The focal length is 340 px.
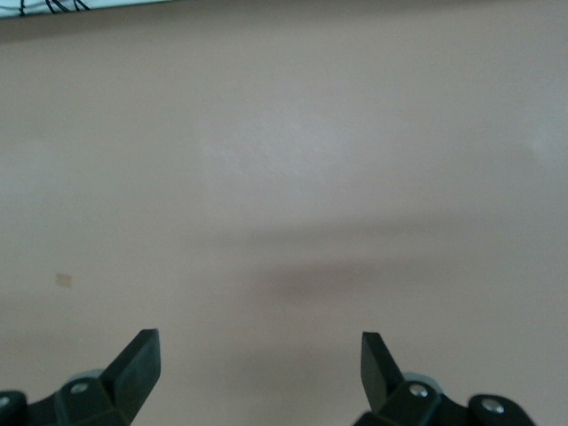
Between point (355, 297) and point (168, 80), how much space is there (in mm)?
491

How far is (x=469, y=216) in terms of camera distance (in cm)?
57.1

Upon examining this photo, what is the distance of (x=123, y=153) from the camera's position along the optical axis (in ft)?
1.955

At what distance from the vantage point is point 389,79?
1.839ft

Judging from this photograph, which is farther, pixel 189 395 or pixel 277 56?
pixel 189 395

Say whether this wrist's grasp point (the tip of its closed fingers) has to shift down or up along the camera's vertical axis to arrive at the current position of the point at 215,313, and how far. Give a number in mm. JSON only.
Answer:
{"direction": "down", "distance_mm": 117}

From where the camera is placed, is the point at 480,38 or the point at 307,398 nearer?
the point at 480,38

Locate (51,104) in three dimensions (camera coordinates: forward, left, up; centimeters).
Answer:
(59.6, 41.2, 19.3)

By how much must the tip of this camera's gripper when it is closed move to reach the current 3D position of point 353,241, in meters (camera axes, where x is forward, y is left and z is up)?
(0.422, -0.126, 0.013)

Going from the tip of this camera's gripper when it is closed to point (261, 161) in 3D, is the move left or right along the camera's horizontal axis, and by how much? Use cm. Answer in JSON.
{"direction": "left", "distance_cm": 3.1}

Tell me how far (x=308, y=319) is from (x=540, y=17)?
2.027 ft

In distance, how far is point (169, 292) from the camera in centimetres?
61.2

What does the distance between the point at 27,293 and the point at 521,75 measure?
0.936 meters

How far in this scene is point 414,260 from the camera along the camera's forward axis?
58.3cm

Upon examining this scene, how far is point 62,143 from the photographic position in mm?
600

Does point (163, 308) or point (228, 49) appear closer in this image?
point (228, 49)

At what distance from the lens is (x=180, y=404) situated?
0.628 metres

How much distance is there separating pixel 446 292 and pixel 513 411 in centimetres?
54.1

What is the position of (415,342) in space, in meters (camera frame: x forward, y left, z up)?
(0.593, -0.225, -0.222)

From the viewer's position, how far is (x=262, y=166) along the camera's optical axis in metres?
0.584

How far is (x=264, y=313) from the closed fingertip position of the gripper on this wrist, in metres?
0.457

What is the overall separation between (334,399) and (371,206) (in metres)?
0.351

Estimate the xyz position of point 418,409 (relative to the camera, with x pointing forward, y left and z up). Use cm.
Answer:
(9.5, -3.7, -5.5)

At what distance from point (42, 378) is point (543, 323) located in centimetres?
90.6

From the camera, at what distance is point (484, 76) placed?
1.810ft
